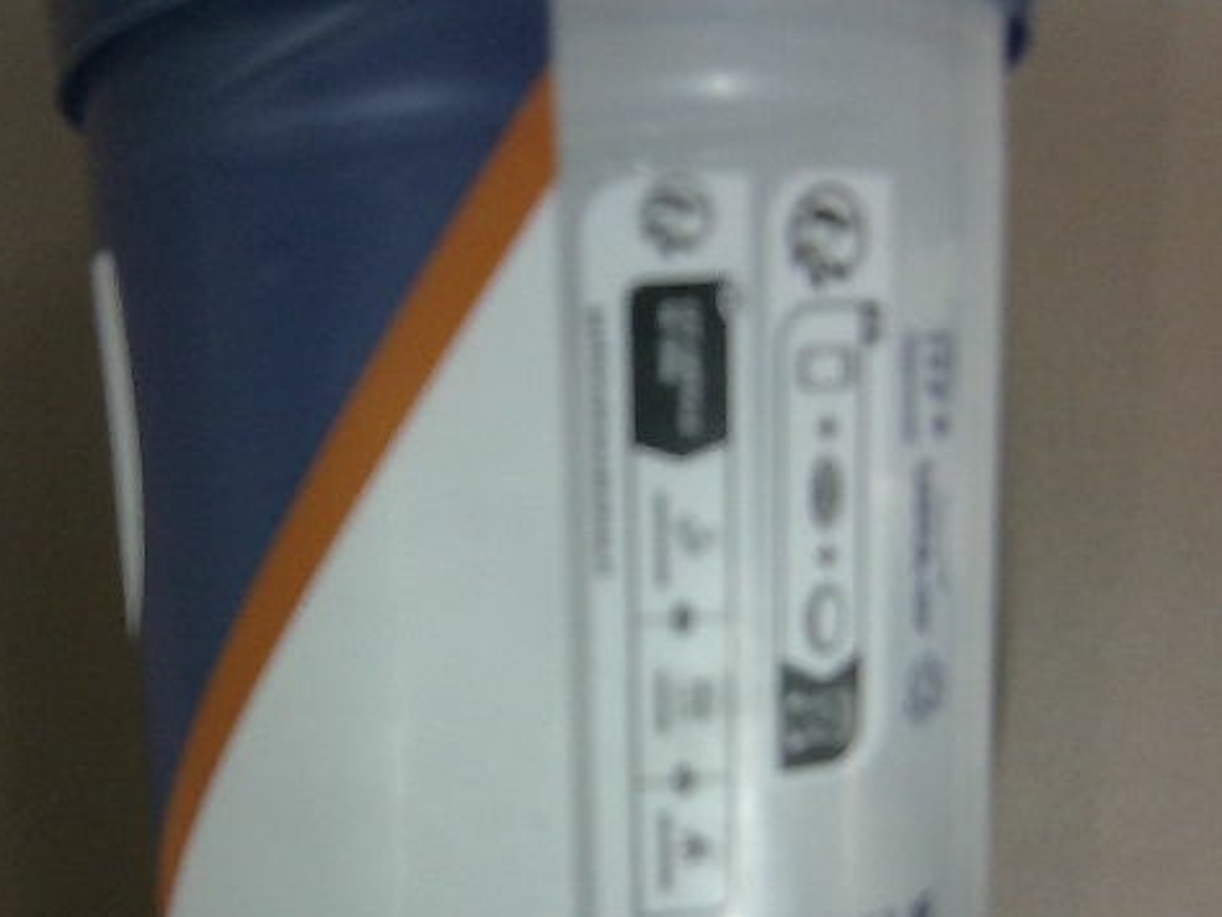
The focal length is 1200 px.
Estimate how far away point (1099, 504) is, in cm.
15.0
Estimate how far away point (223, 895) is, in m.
0.086
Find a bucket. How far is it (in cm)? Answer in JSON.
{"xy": [548, 313], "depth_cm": 7.2}
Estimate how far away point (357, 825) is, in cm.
8.0
